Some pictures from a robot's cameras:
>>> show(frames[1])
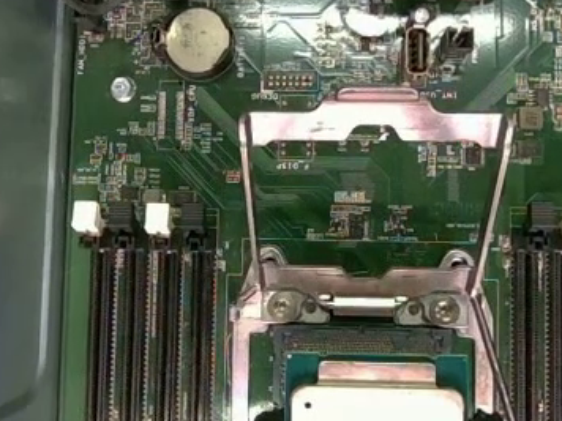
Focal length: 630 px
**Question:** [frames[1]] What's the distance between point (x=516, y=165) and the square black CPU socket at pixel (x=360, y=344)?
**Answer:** About 7.2 centimeters, straight-line.

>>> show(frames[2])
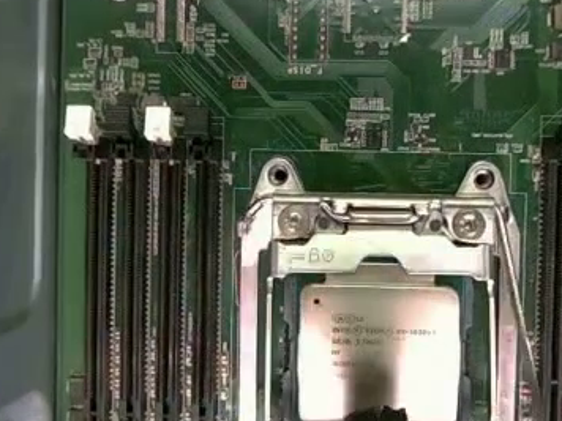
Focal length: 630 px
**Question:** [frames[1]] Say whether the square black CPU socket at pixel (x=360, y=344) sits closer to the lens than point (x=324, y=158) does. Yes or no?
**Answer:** yes

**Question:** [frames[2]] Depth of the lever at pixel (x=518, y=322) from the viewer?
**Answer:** Looks like 16.7 centimeters.

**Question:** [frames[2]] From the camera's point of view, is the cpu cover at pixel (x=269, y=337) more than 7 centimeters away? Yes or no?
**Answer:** yes

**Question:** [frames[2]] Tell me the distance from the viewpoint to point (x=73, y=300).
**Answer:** It's 17.8 centimeters away.

